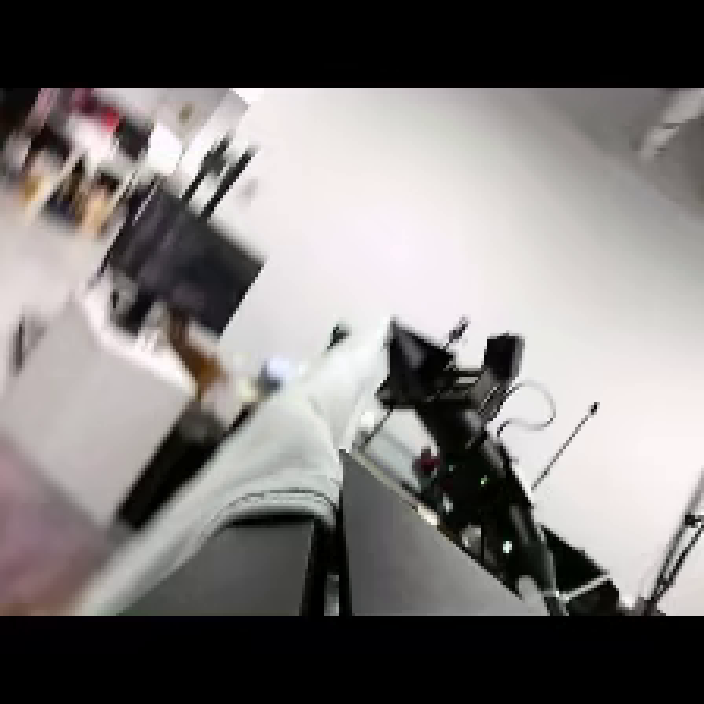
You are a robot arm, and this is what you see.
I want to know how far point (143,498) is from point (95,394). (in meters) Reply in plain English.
About 0.42 meters, straight-line.

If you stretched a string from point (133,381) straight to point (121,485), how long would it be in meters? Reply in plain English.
~0.36 meters

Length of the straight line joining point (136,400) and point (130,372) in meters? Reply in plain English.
Roughly 0.10 meters.

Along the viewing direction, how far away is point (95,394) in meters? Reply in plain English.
Close to 2.28 meters.

